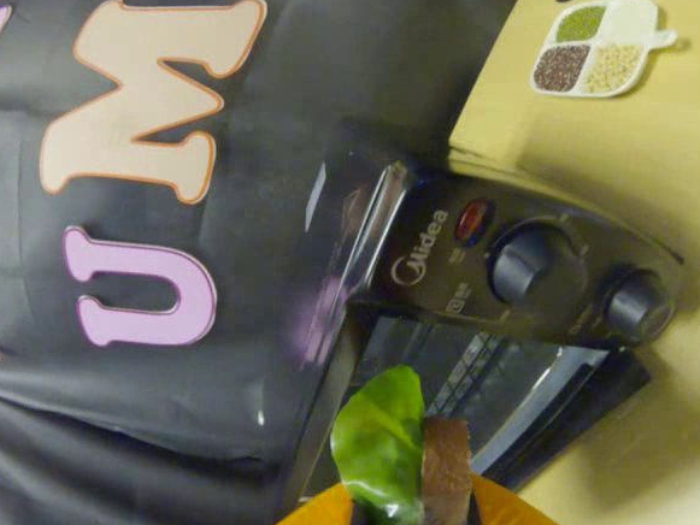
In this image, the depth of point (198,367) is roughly 0.79 m.
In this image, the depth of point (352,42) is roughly 0.52 m.
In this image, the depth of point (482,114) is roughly 0.51 m.
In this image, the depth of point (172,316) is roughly 0.72 m.
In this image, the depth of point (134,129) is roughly 0.53 m.
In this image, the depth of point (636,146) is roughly 0.24 m.
